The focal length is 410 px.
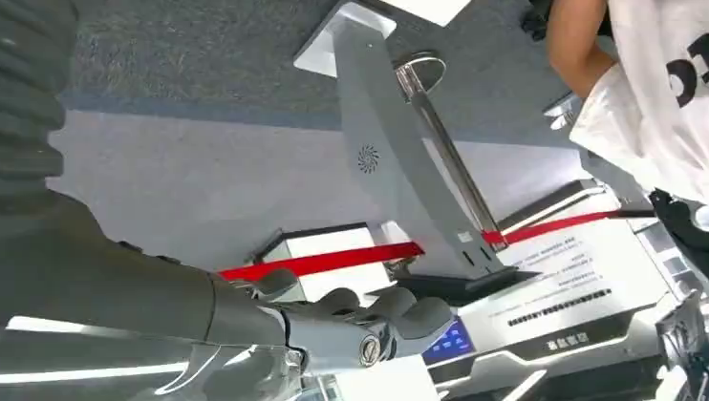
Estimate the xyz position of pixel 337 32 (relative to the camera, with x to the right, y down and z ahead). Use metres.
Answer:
(-0.059, -0.588, 1.432)

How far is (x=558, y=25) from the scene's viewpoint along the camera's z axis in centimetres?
71.3

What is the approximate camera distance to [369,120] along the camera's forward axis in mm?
1284

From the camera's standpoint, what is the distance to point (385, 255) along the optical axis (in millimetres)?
1155

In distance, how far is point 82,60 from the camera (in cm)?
120.6

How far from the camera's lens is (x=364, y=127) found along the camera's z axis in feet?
4.264

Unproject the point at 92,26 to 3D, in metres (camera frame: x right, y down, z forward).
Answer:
(-0.735, -0.489, 1.119)

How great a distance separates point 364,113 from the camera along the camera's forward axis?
1297 millimetres

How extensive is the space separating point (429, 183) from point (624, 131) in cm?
56.0

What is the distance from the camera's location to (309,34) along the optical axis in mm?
1466

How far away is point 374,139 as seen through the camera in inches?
50.17

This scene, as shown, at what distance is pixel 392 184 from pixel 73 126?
45.40 inches

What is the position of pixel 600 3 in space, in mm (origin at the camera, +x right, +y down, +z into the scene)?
(398, -320, 668)

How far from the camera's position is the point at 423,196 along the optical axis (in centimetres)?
118.1
